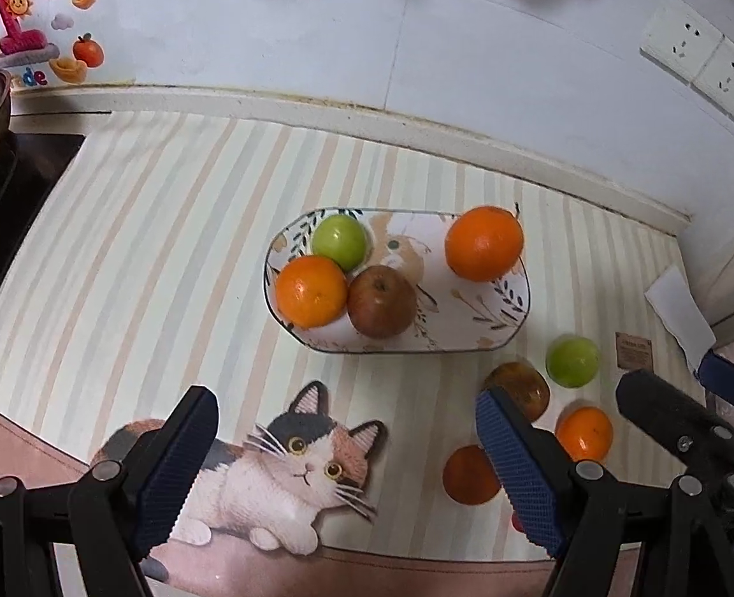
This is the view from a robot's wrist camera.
> Is it the case that point x=419, y=573 lies farther from the camera than point x=111, y=143?
nope
> How much distance lies between point x=111, y=143 and point x=419, y=573, point to point?
about 64.6 centimetres
> Looking at this photo, is point x=270, y=432 farther from the camera than point x=403, y=122?
nope
> What's the depth of point x=144, y=231 in this frame?
about 39.4 centimetres
